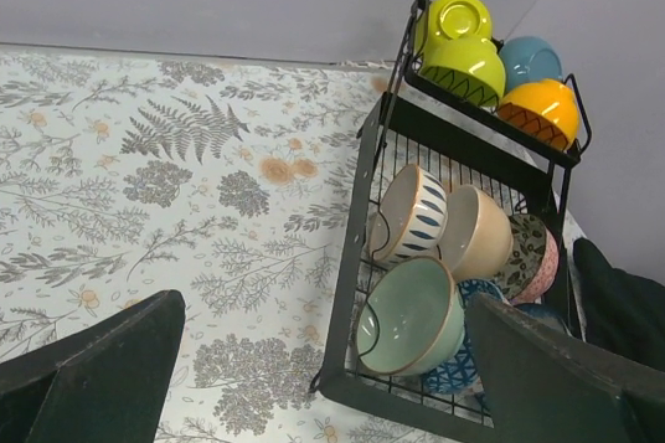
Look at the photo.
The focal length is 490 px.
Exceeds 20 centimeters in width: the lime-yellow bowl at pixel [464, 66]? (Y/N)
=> N
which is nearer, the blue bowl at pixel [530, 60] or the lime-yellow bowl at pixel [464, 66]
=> lime-yellow bowl
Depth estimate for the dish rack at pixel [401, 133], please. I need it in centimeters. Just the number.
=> 67.5
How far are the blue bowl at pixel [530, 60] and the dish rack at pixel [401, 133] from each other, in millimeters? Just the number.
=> 208
